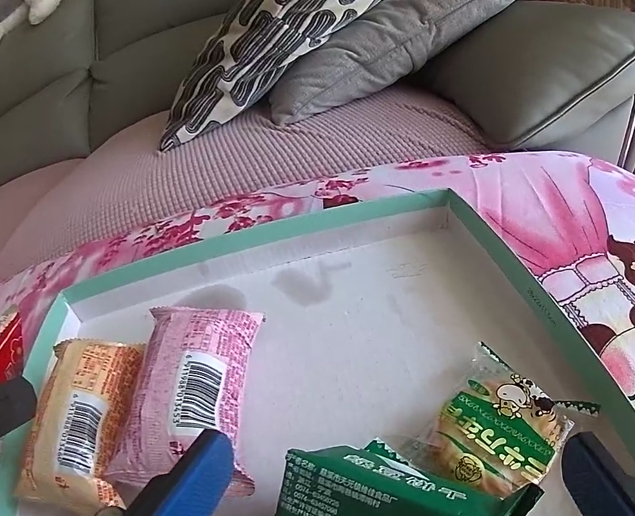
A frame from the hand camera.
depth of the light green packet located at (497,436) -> About 0.120 m.
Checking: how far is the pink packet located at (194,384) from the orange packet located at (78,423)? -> About 0.063 m.
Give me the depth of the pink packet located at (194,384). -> About 0.150 m.
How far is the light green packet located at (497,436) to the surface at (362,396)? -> About 0.067 m.
